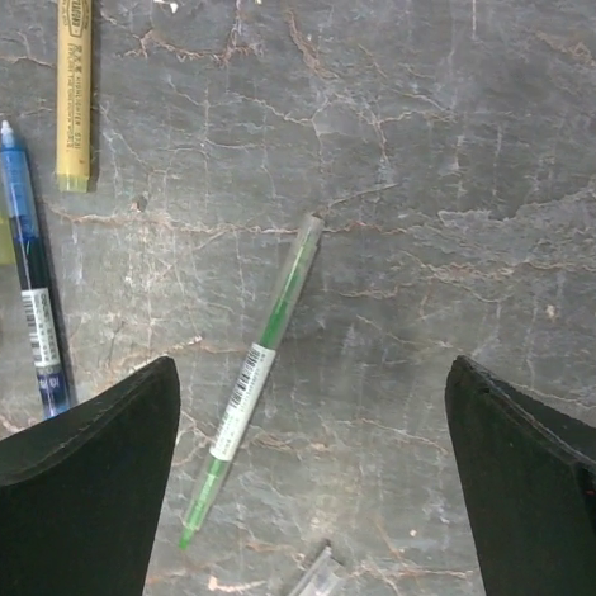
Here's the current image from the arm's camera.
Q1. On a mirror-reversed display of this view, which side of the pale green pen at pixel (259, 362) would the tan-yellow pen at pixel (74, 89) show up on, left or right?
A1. right

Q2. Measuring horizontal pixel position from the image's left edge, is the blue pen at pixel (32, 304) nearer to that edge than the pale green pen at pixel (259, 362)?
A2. yes

